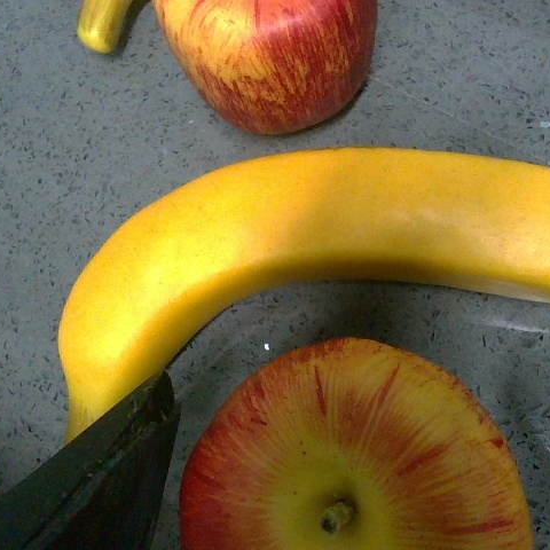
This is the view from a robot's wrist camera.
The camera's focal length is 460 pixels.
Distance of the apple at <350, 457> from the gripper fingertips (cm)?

2.8 centimetres

